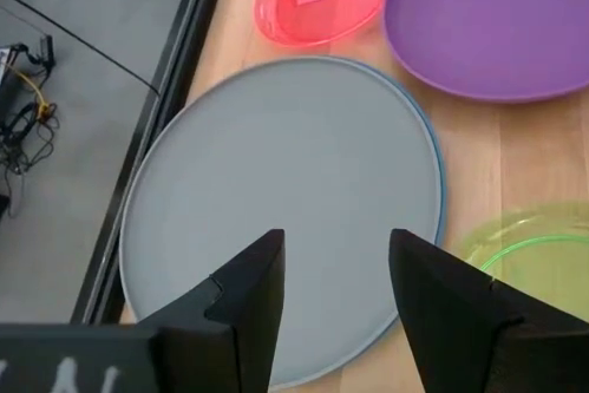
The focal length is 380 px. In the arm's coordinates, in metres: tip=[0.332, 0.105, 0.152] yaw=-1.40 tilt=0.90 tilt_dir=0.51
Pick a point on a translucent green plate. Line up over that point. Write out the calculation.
Translucent green plate: pixel (587, 256)
Where the gripper would land: (418, 321)
Error right in the picture ≈ 0.097 m
Error up in the picture ≈ 0.029 m
Picture right, in the arm's axes = (cos(yaw), sin(yaw)) = (cos(-1.40), sin(-1.40)) = (0.170, -0.985)
Picture up, in the arm's axes = (-sin(yaw), cos(yaw)) = (0.985, 0.170)
Move = error right × picture right + error up × picture up = 0.097 × (0.170, -0.985) + 0.029 × (0.985, 0.170) = (0.045, -0.091) m
Target = tip + move = (0.332, 0.105) + (0.045, -0.091) = (0.377, 0.014) m
Distance to move = √(0.045² + (-0.091)²) = 0.102 m
Already lined up (within 0.02 m)? 0.102 ≥ 0.02, so no
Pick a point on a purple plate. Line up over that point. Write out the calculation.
Purple plate: pixel (505, 34)
Where the gripper would land: (418, 321)
Error right in the picture ≈ 0.092 m
Error up in the picture ≈ 0.199 m
Picture right, in the arm's axes = (cos(yaw), sin(yaw)) = (cos(-1.40), sin(-1.40)) = (0.170, -0.985)
Picture up, in the arm's axes = (-sin(yaw), cos(yaw)) = (0.985, 0.170)
Move = error right × picture right + error up × picture up = 0.092 × (0.170, -0.985) + 0.199 × (0.985, 0.170) = (0.212, -0.057) m
Target = tip + move = (0.332, 0.105) + (0.212, -0.057) = (0.544, 0.048) m
Distance to move = √(0.212² + (-0.057)²) = 0.220 m
Already lined up (within 0.02 m)? 0.220 ≥ 0.02, so no
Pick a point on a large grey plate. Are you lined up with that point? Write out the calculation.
Large grey plate: pixel (298, 152)
Where the gripper would land: (418, 321)
Error right in the picture ≈ -0.077 m
Error up in the picture ≈ 0.134 m
Picture right, in the arm's axes = (cos(yaw), sin(yaw)) = (cos(-1.40), sin(-1.40)) = (0.170, -0.985)
Picture up, in the arm's axes = (-sin(yaw), cos(yaw)) = (0.985, 0.170)
Move = error right × picture right + error up × picture up = -0.077 × (0.170, -0.985) + 0.134 × (0.985, 0.170) = (0.119, 0.099) m
Target = tip + move = (0.332, 0.105) + (0.119, 0.099) = (0.451, 0.204) m
Distance to move = √(0.119² + 0.099²) = 0.155 m
Lined up (within 0.02 m)? 0.155 ≥ 0.02, so no
